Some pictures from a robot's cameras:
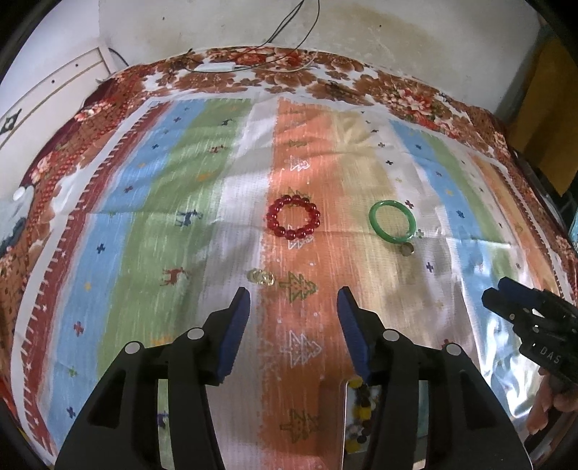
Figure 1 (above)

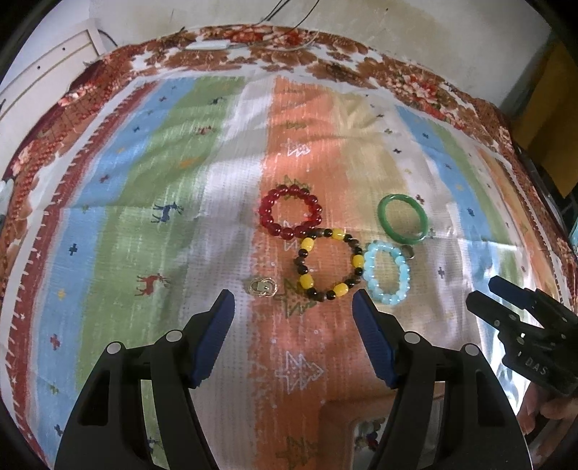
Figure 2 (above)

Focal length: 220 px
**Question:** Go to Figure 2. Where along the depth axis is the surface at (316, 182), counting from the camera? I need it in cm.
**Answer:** About 27.7 cm

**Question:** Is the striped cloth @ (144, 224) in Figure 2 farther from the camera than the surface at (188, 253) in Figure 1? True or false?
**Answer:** False

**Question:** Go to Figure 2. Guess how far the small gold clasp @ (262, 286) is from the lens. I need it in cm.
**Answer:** About 20.1 cm

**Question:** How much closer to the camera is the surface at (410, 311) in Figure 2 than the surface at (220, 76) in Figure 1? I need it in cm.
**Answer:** 34.6 cm

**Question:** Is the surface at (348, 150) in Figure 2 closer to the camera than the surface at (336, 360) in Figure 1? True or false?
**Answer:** False

